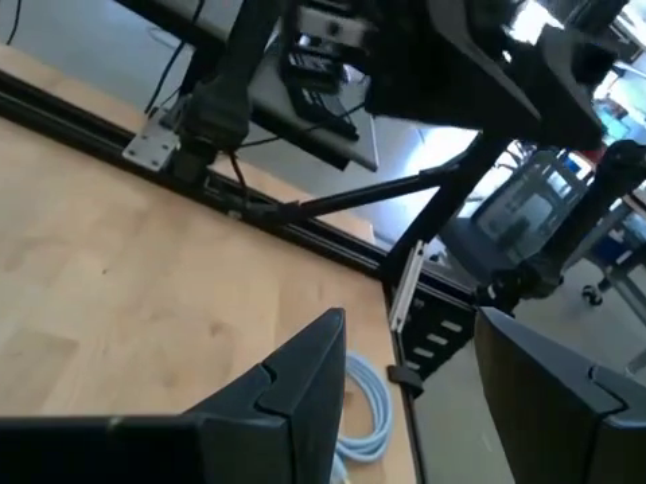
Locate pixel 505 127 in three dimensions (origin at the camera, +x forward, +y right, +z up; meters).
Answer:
(0.159, 0.069, 0.044)

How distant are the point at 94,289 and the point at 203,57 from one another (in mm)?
542

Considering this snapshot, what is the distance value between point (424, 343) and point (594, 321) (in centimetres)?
336.2

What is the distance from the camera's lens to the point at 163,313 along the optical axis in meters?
0.487

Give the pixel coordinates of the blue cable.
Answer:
[368,402]

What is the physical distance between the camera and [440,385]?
2.071 metres

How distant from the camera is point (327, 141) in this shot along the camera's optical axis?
3.141ft

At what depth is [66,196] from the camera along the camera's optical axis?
1.791 ft

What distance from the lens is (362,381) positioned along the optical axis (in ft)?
1.803

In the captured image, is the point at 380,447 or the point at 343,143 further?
the point at 343,143

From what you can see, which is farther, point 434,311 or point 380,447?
point 434,311

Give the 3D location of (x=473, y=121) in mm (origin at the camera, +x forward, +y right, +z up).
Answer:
(170, 60, 48)

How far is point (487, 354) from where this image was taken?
0.304 feet

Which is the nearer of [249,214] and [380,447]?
[380,447]

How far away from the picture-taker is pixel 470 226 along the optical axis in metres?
2.632

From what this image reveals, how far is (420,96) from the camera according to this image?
19.1 cm

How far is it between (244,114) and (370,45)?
17.46 inches

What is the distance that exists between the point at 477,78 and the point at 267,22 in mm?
464
